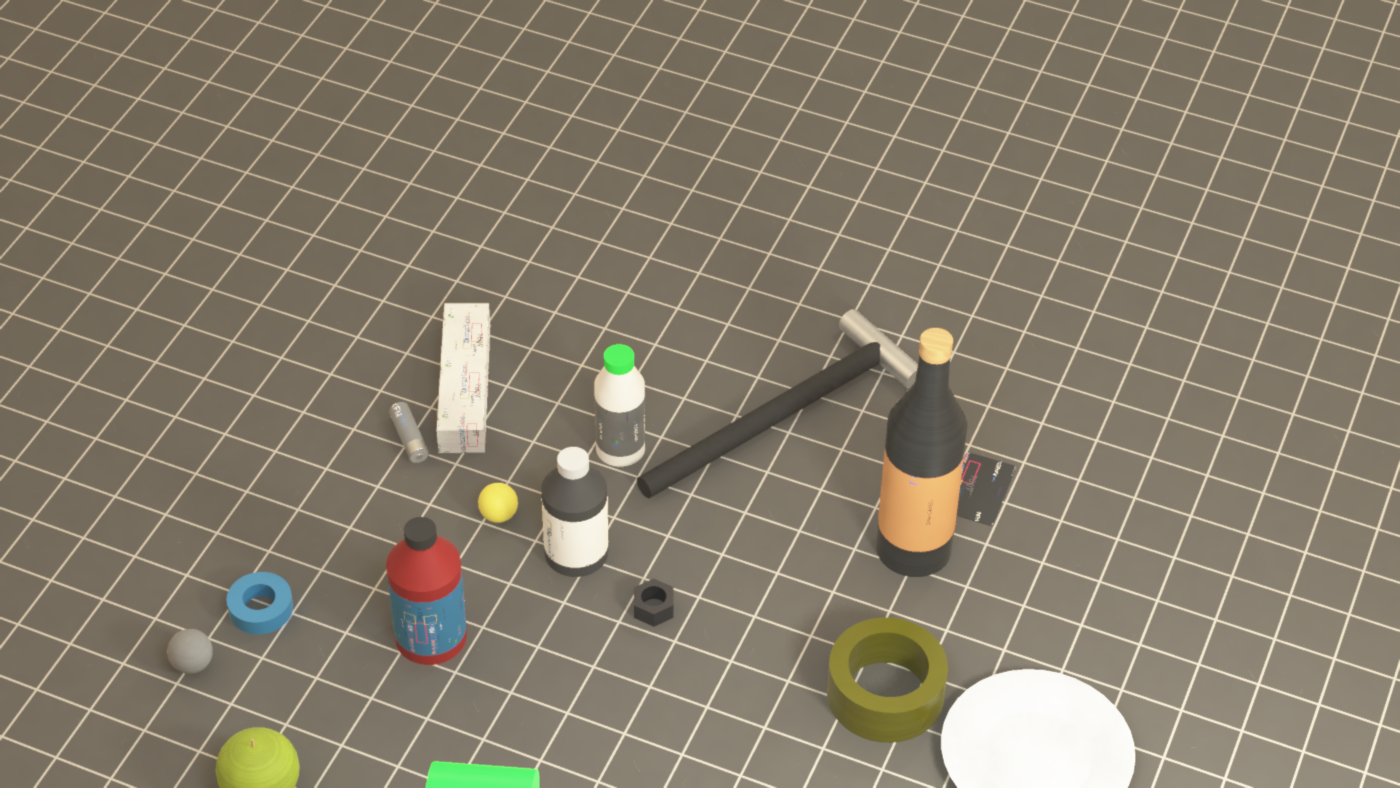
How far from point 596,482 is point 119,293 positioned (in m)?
0.651

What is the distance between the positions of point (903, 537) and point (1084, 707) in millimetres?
241

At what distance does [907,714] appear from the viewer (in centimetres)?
249.4

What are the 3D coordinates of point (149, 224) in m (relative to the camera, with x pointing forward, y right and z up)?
(2.985, -0.613, 0.189)

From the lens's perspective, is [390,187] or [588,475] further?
[390,187]

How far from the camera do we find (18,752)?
2.505m

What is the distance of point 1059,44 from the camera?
3212 mm

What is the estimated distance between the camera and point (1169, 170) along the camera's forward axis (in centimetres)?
306.4

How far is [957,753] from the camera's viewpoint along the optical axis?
249.9cm

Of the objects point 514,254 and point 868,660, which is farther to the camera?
point 514,254

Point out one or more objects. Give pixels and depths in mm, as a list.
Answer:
- bottle (619, 408): 2687 mm

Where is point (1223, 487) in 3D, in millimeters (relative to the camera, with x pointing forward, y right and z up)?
(2742, 535, -96)

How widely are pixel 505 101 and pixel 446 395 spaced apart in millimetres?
502

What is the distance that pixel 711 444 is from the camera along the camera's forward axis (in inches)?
107.90

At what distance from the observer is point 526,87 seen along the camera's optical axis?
123.96 inches

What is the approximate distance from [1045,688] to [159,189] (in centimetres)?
116.8

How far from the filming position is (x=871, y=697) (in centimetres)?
249.9

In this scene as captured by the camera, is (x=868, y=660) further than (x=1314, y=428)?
No
